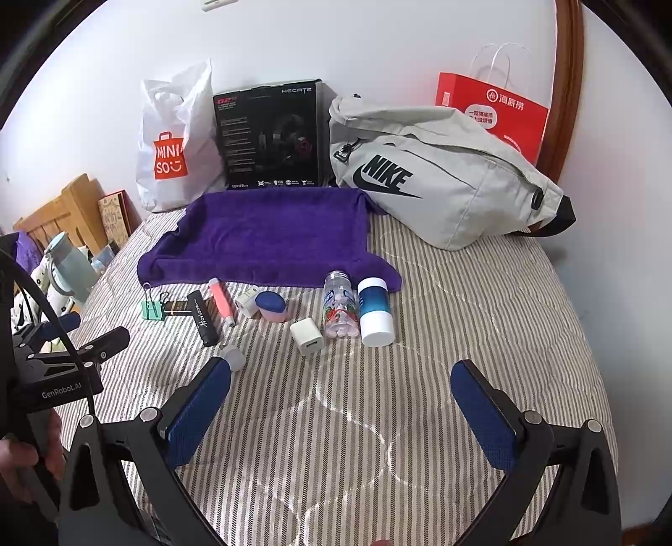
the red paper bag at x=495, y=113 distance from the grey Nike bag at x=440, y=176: 234 millimeters.
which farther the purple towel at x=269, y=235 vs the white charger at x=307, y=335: The purple towel.
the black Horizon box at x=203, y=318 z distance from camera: 284 millimeters.
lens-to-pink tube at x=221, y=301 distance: 310 millimeters.
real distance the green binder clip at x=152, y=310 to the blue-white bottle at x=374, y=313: 307 millimeters.
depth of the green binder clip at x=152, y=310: 296 millimeters.
